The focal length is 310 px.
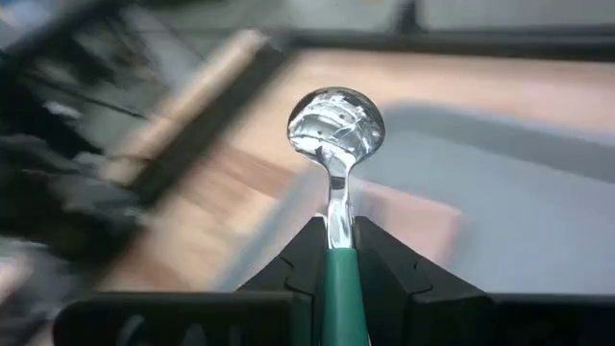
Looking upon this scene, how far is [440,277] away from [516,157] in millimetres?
216

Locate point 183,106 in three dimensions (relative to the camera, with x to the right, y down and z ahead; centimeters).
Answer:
(-20.2, -11.1, 50.0)

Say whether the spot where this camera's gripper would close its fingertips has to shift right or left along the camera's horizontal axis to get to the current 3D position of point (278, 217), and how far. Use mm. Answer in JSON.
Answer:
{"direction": "left", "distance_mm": 36}

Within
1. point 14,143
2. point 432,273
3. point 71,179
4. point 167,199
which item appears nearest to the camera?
point 432,273

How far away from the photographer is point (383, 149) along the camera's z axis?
28.9cm

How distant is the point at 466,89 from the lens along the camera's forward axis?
300 millimetres

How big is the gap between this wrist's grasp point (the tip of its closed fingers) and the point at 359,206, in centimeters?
15.0

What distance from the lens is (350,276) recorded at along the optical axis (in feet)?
0.273

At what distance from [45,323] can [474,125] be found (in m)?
0.424

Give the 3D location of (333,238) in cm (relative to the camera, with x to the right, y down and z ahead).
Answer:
(0.8, 1.9, 9.4)

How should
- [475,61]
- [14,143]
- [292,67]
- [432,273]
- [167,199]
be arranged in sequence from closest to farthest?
[432,273], [14,143], [475,61], [167,199], [292,67]

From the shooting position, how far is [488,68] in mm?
306

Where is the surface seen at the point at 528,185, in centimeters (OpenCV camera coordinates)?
(15.5, 0.8, 21.8)

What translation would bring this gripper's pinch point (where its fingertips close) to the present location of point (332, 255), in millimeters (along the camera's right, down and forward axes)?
(-4, 4, -21)

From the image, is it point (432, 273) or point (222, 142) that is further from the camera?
point (222, 142)

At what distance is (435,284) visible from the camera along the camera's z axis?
0.061 m

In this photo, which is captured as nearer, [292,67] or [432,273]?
[432,273]

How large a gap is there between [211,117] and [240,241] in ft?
0.682

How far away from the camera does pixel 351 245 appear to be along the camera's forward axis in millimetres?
93

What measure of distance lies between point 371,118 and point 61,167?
11.40 inches

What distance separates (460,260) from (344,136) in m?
0.146

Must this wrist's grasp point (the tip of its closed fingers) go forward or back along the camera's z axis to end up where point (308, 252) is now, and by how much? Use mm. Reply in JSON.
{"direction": "back", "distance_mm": 33}

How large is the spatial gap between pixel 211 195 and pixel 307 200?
128mm

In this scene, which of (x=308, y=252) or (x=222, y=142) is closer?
(x=308, y=252)

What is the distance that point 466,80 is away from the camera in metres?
0.309

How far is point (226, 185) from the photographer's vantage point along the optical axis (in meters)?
0.345

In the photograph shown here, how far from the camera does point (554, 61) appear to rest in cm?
28.1
